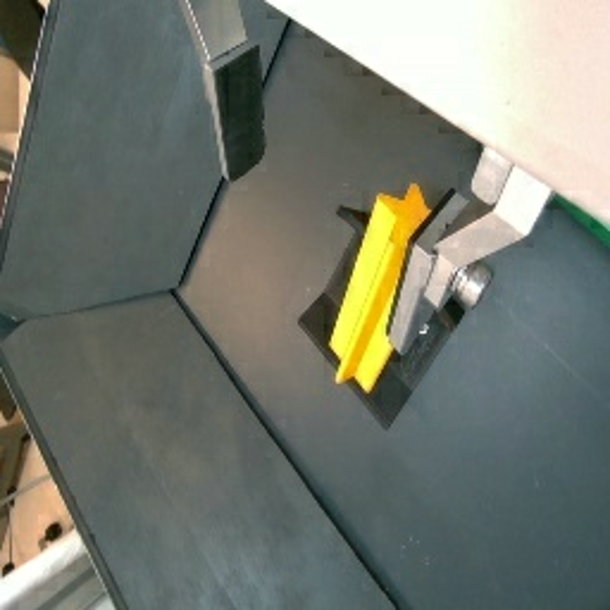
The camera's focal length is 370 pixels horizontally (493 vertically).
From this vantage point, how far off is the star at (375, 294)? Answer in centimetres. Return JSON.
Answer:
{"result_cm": 26.9}
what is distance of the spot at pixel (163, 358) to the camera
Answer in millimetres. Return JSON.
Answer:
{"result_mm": 482}
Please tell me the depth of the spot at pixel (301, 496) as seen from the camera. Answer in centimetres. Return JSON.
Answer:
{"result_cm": 42.6}
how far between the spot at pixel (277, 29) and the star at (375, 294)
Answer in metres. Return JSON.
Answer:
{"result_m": 0.266}
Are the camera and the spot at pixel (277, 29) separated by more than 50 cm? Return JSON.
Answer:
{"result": false}
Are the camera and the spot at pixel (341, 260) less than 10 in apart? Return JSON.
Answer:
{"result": false}
